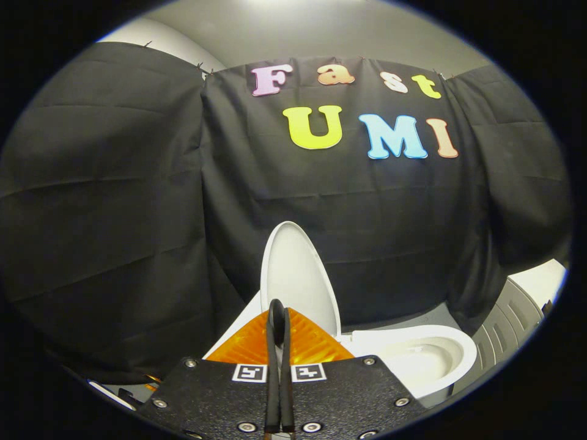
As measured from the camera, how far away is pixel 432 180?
931mm

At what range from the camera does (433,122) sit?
89.1 centimetres

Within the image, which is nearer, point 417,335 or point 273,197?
point 417,335

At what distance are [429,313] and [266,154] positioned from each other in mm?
1606

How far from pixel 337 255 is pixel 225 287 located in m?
0.67

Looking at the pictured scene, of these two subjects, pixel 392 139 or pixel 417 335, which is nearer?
pixel 417 335

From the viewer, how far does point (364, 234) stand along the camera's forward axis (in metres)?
1.00

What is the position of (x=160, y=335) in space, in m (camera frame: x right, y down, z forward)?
(-0.535, 0.532, 0.544)

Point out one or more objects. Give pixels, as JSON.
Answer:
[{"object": "bowl", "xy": [425, 357]}, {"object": "lid", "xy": [295, 278]}]

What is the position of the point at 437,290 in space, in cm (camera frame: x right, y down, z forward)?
(98.8, 53.1, 102.1)

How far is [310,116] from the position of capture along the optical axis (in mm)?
1007

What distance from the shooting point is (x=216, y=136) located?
0.99 metres

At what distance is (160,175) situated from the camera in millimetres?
719

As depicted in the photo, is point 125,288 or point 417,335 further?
point 125,288

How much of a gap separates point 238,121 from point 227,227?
27.78 inches

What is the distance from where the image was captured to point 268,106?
1.01 metres

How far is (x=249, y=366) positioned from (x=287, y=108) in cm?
126.3

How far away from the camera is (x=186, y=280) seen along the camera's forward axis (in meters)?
0.78
